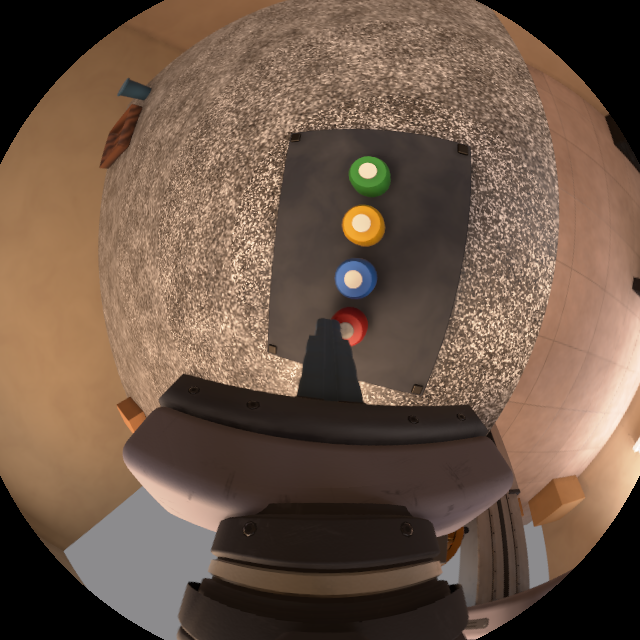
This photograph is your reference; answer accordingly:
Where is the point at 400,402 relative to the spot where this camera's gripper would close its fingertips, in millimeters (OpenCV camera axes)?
(98, 97, 44)

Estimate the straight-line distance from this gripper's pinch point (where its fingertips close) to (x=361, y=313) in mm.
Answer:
38

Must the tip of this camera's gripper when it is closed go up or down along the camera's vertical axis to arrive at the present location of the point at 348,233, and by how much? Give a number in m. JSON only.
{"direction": "up", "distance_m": 0.085}

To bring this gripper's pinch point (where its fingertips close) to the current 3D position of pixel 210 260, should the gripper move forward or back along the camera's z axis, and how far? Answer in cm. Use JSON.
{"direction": "forward", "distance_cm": 9.0}

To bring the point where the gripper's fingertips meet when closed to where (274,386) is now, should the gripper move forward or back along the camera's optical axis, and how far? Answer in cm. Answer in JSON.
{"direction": "forward", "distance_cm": 10.9}

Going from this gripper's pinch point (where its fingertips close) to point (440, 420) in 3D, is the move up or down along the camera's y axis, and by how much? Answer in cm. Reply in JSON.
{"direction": "down", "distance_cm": 2.9}

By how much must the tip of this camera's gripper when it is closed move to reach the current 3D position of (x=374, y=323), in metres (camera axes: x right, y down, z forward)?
(0.049, -0.007, 0.005)

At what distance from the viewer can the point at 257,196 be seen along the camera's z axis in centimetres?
24.3

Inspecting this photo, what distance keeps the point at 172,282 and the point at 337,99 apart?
1.366 ft

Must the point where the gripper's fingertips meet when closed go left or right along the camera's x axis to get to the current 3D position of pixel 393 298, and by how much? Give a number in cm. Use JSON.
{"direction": "right", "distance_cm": 6.5}

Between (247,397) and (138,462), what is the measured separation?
45 millimetres

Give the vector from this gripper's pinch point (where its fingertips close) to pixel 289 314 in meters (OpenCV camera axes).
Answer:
(-0.042, -0.016, 0.037)

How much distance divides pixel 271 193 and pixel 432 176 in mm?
190

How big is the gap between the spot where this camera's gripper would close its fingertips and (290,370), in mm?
119

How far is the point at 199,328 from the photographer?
13.69 inches

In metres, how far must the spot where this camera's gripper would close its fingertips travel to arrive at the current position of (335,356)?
0.076

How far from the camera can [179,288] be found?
1.128 ft

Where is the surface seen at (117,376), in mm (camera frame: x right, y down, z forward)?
(-1667, 465, 1160)

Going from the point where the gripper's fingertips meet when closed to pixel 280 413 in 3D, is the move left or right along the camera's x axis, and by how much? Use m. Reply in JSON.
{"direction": "left", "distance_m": 0.020}

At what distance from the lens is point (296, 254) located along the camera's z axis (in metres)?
0.222
